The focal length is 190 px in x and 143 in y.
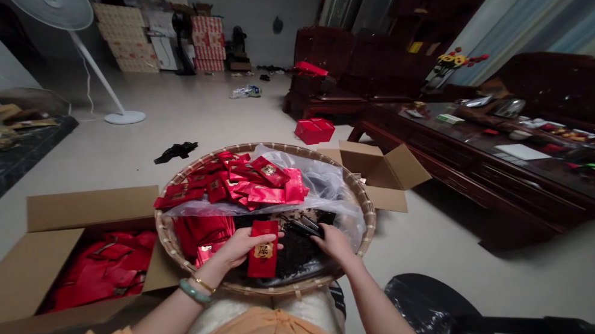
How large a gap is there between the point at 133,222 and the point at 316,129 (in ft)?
5.034

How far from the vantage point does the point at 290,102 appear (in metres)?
2.233

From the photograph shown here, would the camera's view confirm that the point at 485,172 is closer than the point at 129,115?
Yes

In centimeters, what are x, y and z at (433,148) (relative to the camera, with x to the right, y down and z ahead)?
(88.8, -16.1, 135.9)

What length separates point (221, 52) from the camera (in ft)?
12.090

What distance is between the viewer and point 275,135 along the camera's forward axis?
5.907ft

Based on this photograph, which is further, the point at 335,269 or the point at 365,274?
the point at 335,269

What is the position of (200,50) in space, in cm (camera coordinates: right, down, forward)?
(-206.0, -328.9, 373.8)

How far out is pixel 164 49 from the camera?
3.258 meters

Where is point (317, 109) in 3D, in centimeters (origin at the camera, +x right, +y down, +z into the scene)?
(19.6, -78.8, 198.3)

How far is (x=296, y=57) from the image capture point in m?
2.011

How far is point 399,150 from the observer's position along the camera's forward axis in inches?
46.17

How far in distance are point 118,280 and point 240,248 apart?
1.841 ft

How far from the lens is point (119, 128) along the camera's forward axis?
5.698ft

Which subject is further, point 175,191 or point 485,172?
point 485,172

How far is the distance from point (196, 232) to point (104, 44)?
14.507ft

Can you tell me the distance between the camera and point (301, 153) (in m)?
0.829

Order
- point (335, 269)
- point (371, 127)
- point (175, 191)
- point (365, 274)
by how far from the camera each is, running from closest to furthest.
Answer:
point (365, 274)
point (335, 269)
point (175, 191)
point (371, 127)

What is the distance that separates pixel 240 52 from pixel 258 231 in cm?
563.6

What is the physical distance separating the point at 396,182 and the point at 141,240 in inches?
48.90

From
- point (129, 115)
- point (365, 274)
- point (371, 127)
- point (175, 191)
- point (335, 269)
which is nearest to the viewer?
point (365, 274)

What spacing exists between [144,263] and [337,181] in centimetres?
78.3

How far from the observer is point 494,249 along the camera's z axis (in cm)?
122.7
